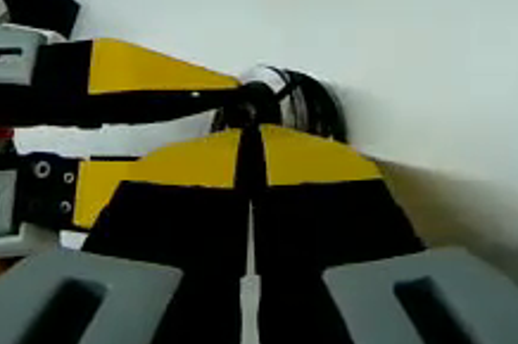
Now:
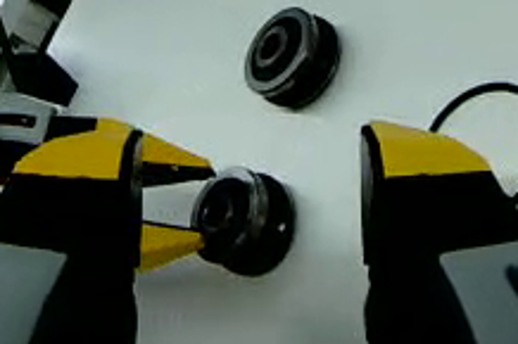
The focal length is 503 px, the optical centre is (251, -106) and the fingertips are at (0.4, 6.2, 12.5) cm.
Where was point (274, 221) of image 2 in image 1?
[317, 127]
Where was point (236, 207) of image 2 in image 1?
[263, 117]
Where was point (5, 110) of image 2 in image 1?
out of view
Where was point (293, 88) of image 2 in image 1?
out of view
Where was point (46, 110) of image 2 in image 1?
[33, 38]
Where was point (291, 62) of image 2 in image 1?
out of view
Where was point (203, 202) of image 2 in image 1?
[221, 118]
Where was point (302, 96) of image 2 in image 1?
out of view
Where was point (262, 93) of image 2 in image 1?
out of view
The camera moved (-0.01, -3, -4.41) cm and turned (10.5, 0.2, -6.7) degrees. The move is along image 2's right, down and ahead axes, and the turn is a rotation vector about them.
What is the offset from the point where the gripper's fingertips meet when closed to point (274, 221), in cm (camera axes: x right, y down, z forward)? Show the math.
Match in image 1: (317, 127)
Lens distortion: too large to triangulate
Estimated depth ≈ 15.1 cm
Right of the camera ≈ 0.8 cm
Down from the camera ≈ 11.6 cm
From the fingertips = (right, down, depth) − fingertips = (0.8, 11.6, 15.1) − (0.4, 6.2, 12.5) = (0.4, 5.4, 2.6) cm
Is that point where the fingertips would close? no
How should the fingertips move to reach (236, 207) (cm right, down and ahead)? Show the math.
Match in image 1: (263, 117)
Lens distortion: too large to triangulate
Estimated depth ≈ 15.7 cm
Right of the camera ≈ -0.6 cm
Down from the camera ≈ 11.4 cm
From the fingertips = (right, down, depth) − fingertips = (-0.6, 11.4, 15.7) − (0.4, 6.2, 12.5) = (-1.0, 5.2, 3.2) cm
Is that point where the fingertips would close? no
